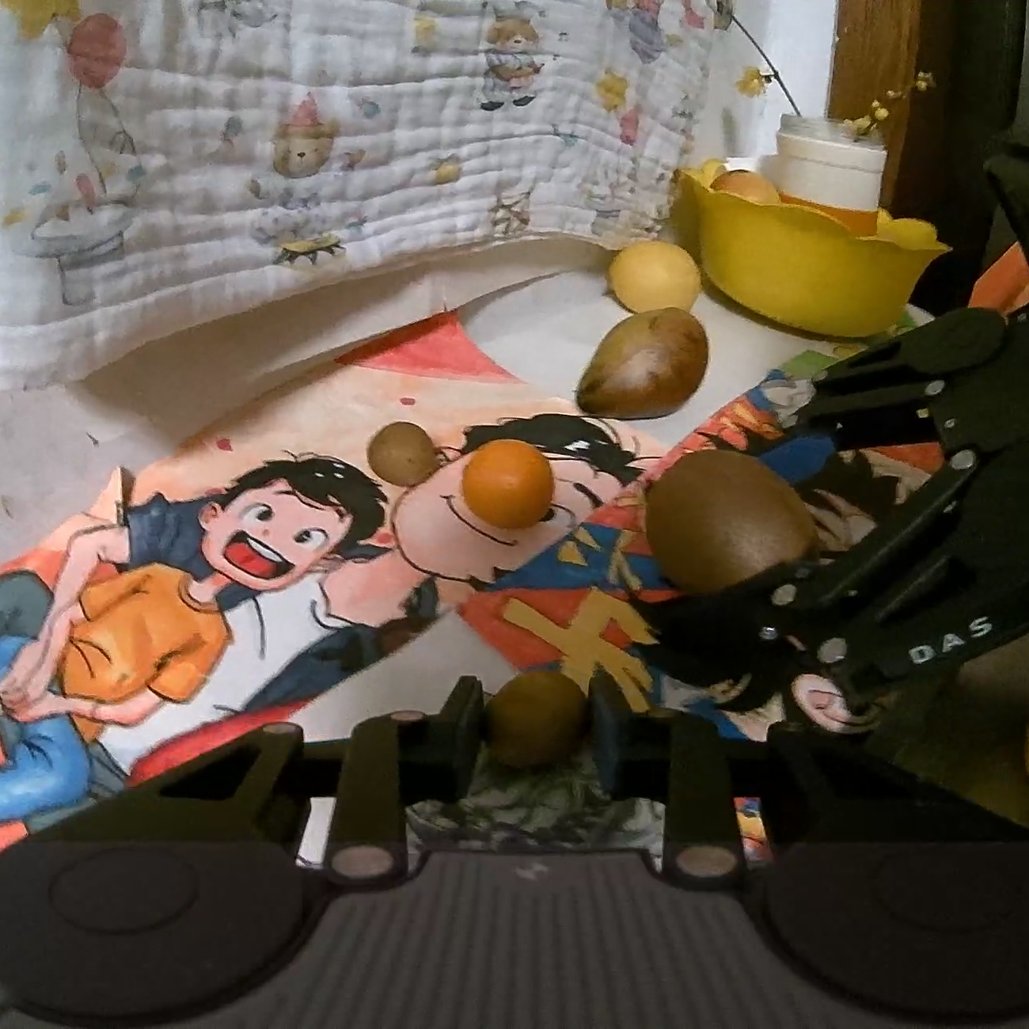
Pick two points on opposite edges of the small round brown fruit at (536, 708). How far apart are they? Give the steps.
Actual size ~ 2.6 cm
Opposite edges: (536, 671), (538, 767)
Size in pixels = sqrt((538 - 536)**2 + (767 - 671)**2) = 96 px
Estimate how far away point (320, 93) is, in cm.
16.5
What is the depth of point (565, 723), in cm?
14.6
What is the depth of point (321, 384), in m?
0.272
